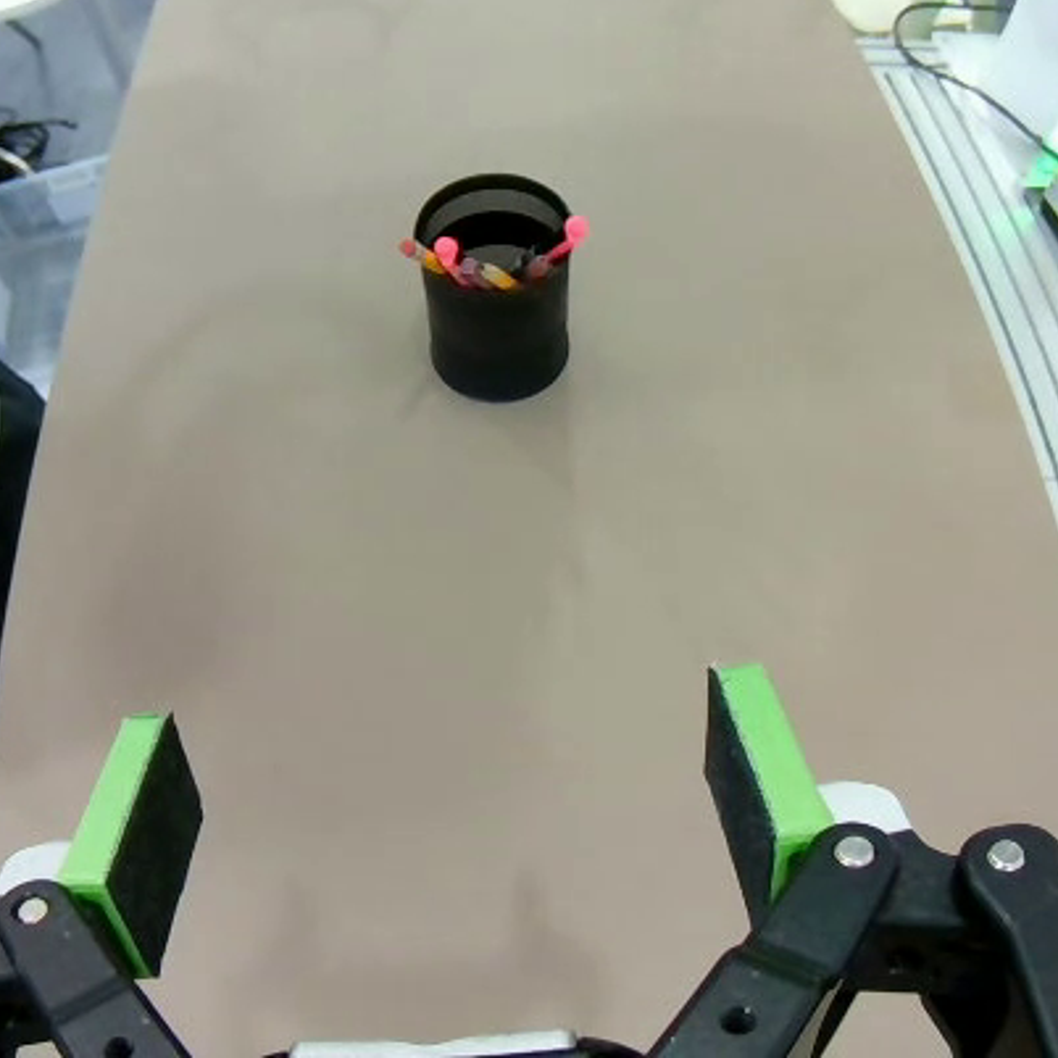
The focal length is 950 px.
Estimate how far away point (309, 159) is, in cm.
65.6
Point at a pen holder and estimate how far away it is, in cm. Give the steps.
Pixel: (498, 340)
Endpoints: (488, 177), (500, 401)
Size in pixels = √((500 − 488)² + (401 − 177)²) = 224 px
Physical size ≈ 12.3 cm
Depth = focal length × physical size ÷ size in pixels = 950 × 12.3 ÷ 224 = 52.2 cm
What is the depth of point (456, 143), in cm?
65.1
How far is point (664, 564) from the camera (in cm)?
48.3
